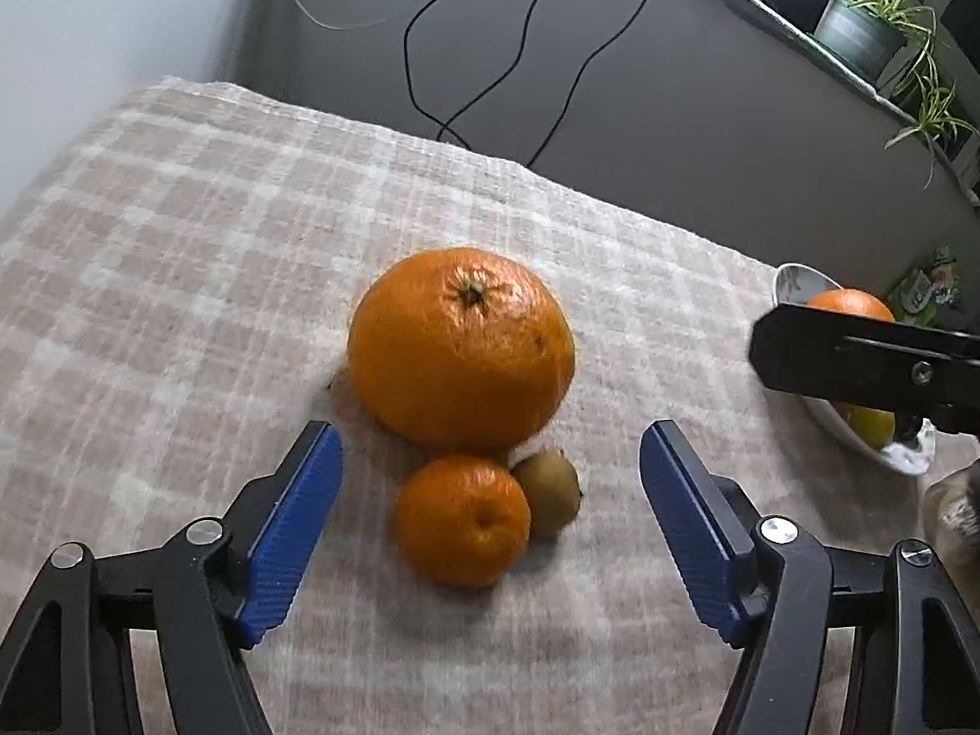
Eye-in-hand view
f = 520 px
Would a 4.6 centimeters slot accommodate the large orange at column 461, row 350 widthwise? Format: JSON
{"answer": false}
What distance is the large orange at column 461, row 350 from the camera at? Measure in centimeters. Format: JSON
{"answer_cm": 13.7}
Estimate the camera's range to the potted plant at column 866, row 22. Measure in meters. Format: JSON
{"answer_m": 0.516}
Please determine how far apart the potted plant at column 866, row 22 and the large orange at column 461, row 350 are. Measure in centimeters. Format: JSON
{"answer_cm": 78.2}
